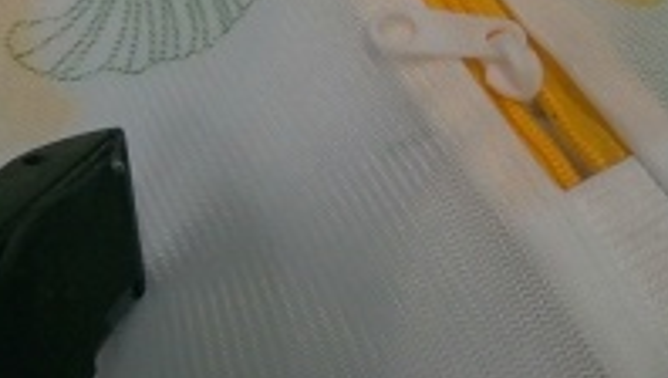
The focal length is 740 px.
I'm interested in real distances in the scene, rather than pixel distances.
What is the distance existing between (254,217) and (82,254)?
0.034 m

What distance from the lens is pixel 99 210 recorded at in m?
0.076

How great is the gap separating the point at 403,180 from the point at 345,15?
2.8 centimetres

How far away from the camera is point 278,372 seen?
9.7 centimetres

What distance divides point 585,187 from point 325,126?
0.038m

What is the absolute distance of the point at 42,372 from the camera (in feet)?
0.220

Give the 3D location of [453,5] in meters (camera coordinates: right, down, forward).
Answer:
(0.018, -0.028, 0.109)

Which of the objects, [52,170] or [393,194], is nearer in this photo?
[52,170]

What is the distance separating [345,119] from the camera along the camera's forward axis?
10.7 centimetres

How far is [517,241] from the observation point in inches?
3.84

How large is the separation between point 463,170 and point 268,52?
3.5cm

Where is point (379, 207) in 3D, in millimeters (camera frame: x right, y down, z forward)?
(7, 2, 102)

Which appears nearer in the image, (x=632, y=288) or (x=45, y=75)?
(x=632, y=288)

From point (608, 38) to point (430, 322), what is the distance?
49 millimetres

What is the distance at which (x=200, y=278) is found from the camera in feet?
0.320

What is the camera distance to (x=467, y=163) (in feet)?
0.333

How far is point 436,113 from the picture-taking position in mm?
105

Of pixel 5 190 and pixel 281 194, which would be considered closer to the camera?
pixel 5 190

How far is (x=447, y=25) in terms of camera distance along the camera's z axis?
4.26 inches

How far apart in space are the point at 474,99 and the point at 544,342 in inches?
1.38

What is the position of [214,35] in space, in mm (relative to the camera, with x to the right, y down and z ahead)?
(-18, -24, 114)

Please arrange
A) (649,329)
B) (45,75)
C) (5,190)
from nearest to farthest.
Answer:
(5,190)
(649,329)
(45,75)

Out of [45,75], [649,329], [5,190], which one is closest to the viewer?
[5,190]
